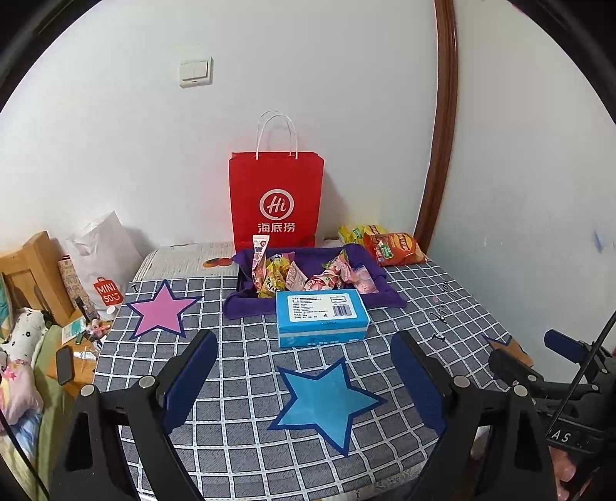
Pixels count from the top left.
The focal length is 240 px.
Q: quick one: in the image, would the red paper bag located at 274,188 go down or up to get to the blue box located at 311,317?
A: Down.
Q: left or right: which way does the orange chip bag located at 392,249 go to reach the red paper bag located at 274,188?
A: Left.
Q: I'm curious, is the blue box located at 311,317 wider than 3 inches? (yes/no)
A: Yes.
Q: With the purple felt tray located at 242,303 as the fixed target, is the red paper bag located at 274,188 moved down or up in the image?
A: Down.
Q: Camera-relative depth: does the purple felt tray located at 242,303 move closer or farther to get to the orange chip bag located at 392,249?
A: Farther.
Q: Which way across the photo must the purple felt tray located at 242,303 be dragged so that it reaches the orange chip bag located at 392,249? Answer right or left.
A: Right.
